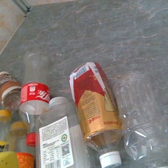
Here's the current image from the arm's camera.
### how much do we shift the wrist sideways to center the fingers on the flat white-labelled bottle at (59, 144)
7.2 centimeters left

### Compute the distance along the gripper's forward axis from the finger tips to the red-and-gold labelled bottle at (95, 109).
16.2 centimeters

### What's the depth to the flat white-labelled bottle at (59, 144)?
28.2 centimeters

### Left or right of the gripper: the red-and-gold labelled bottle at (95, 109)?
Left

